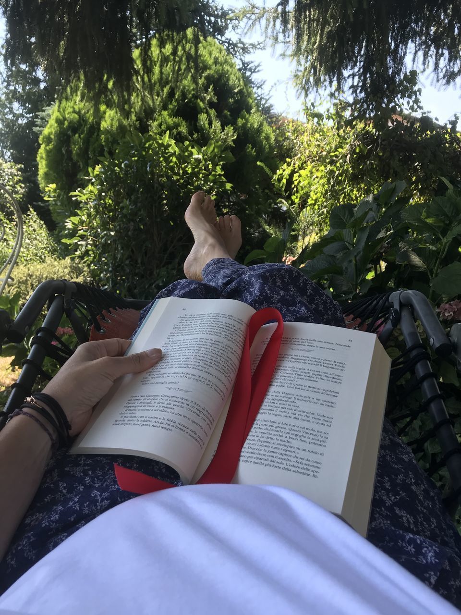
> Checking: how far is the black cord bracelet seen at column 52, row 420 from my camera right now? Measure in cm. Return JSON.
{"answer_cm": 52}
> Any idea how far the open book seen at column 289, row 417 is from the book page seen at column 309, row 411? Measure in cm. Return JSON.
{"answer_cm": 2}
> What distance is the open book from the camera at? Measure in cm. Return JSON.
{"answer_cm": 51}
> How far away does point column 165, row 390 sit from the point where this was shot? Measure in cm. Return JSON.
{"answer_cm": 52}
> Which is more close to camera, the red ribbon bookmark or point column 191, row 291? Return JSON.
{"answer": "red ribbon bookmark"}
